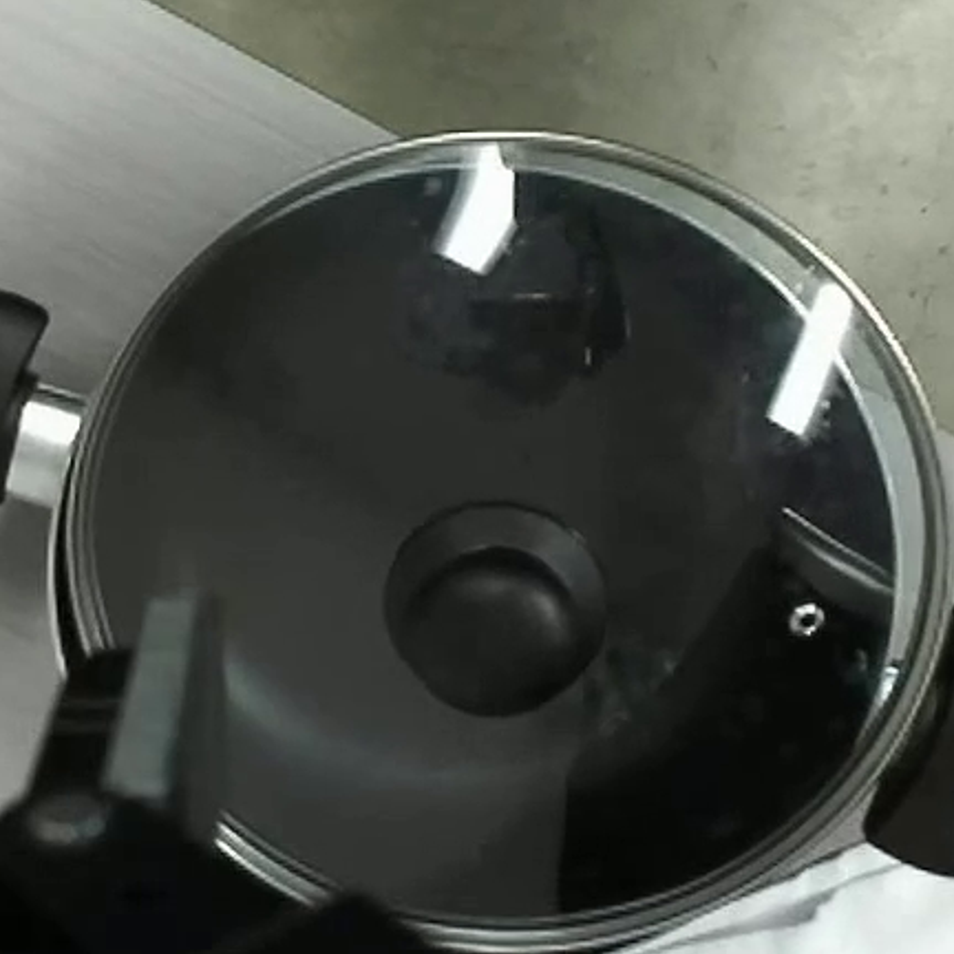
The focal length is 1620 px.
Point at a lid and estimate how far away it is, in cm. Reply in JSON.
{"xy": [515, 425], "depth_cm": 47.0}
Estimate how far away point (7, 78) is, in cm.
53.5
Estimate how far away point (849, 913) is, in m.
0.588
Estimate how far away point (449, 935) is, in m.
0.503
